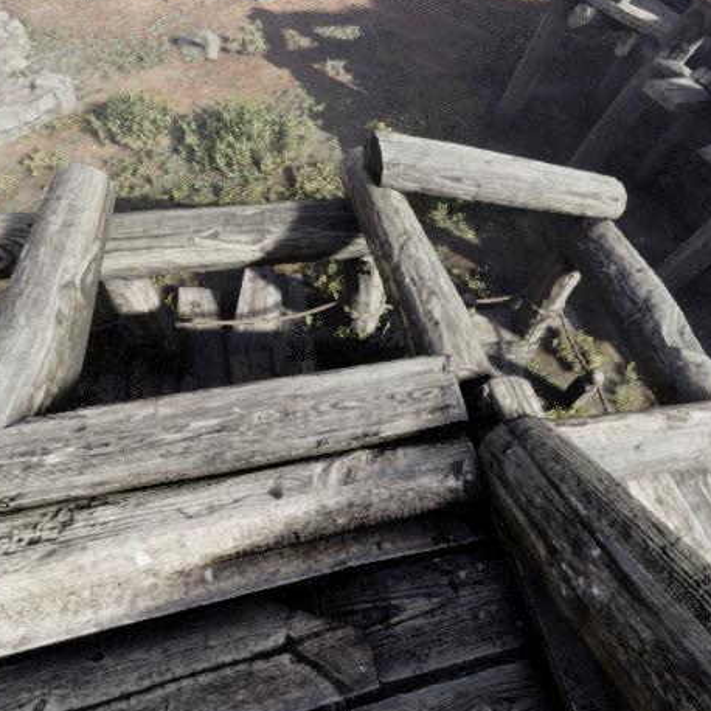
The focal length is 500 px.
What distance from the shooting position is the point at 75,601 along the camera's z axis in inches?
74.3

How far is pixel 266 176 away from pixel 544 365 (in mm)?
5496

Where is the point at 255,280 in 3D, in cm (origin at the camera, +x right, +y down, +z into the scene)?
(-122, -96, 615)

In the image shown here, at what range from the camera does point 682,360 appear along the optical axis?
382 cm

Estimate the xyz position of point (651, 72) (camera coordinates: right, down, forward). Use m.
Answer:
(4.07, -3.90, 6.31)

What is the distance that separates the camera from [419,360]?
256 centimetres

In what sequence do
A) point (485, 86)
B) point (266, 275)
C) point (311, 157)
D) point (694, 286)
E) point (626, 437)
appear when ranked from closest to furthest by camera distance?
point (626, 437)
point (266, 275)
point (694, 286)
point (311, 157)
point (485, 86)

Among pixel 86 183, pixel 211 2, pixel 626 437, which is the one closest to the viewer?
pixel 626 437

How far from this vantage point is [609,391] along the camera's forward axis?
21.3 feet

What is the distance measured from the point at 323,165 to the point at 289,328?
3663 millimetres

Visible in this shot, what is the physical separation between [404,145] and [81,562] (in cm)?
305

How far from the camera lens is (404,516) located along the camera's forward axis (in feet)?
7.16

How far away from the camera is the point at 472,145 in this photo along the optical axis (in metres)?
9.14

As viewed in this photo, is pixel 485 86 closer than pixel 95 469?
No

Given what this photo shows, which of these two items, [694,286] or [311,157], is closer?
[694,286]

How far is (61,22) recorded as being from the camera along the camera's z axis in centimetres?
1032

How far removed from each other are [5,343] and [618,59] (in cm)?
1150

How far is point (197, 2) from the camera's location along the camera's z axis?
1141 centimetres

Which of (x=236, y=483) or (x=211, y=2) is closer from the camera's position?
(x=236, y=483)

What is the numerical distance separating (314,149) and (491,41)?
681cm

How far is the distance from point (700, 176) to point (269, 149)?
294 inches

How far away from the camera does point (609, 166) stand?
31.2 ft

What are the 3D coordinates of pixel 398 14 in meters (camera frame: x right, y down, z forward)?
(1.13, -8.97, 12.23)
